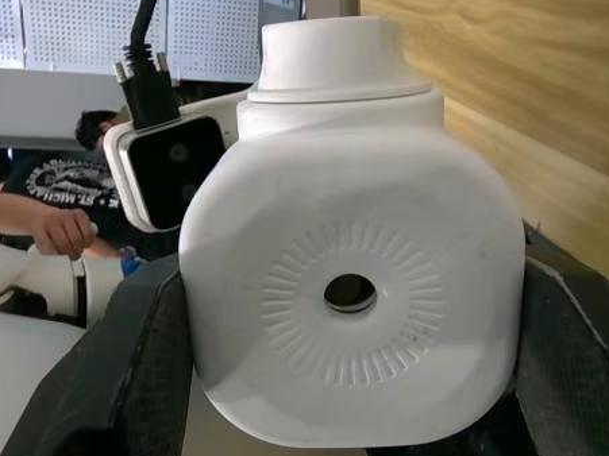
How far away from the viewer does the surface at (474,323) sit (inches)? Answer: About 3.4 inches from the camera.
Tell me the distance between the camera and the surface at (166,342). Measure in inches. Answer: Looks like 3.1 inches.
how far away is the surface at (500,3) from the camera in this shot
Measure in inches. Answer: 16.0 inches, roughly.
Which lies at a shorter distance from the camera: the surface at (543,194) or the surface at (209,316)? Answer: The surface at (209,316) is the nearer one.
